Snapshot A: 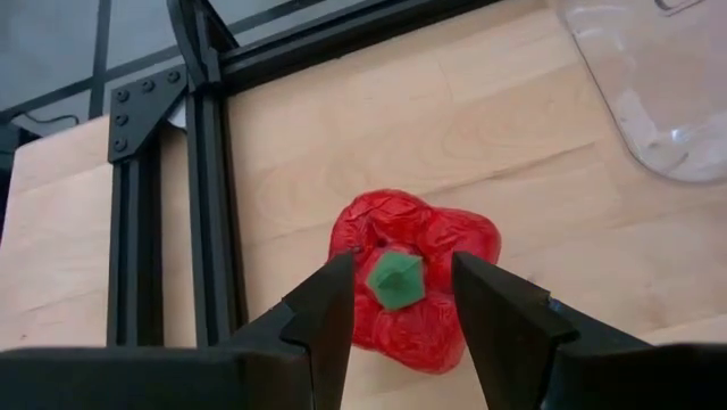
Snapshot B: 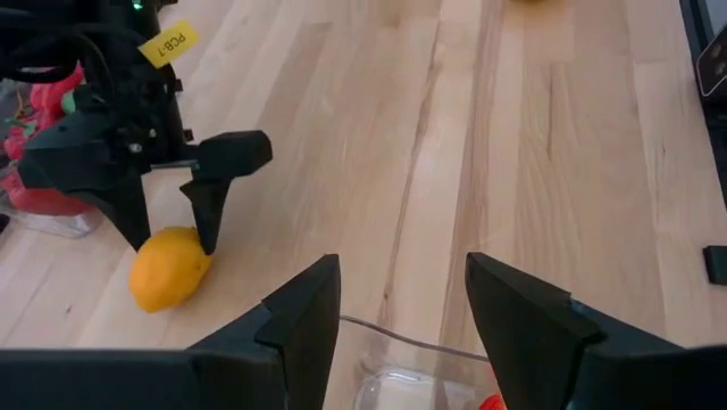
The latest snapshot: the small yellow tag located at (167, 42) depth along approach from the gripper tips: 0.188 m.
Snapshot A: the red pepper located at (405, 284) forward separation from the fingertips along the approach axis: 0.013 m.
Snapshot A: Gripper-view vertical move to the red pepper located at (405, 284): Down.
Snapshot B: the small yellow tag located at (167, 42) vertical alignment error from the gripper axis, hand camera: Up by 0.078 m.
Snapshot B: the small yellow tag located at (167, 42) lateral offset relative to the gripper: Left by 0.153 m.
